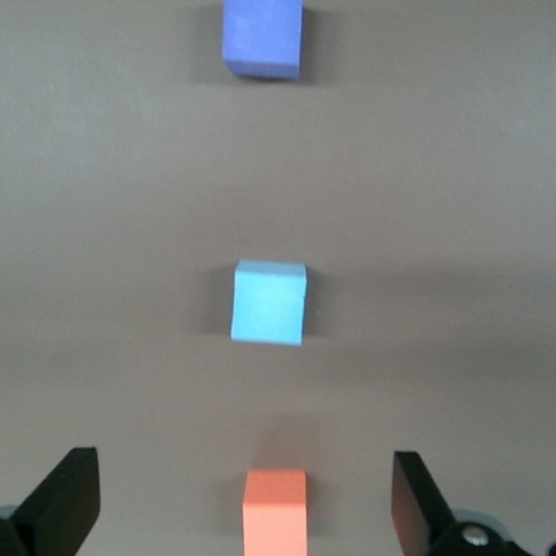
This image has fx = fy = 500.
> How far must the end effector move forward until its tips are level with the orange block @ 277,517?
29.0 centimeters
